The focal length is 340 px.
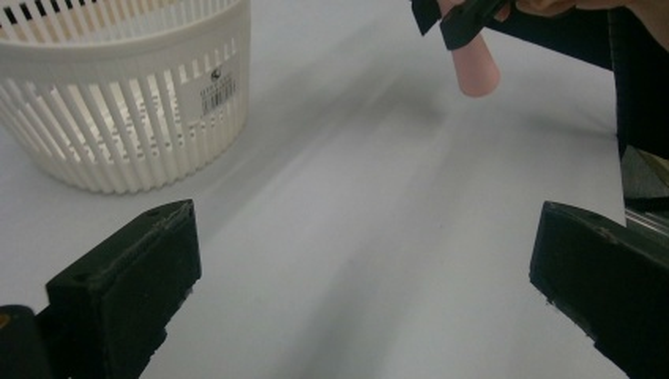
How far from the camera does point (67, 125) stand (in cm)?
16.6

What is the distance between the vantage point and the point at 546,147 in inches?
12.74

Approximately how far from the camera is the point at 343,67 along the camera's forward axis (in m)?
0.36

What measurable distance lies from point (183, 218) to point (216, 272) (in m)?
0.12

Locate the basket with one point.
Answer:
[125, 101]

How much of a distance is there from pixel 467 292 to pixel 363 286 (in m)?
0.07

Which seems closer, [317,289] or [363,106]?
[317,289]

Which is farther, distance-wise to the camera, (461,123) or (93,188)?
(461,123)

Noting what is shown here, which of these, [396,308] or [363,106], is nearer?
[396,308]

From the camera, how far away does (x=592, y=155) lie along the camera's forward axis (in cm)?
32.5

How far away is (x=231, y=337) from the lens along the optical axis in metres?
0.17

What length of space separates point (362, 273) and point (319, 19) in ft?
1.15

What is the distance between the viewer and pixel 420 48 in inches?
16.55

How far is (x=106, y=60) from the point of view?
0.15 meters

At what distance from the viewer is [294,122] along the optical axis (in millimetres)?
290

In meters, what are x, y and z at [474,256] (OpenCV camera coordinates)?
(0.093, 0.045, 0.228)

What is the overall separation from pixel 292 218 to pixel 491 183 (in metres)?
0.17

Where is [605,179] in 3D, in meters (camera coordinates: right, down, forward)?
(0.242, -0.009, 0.304)
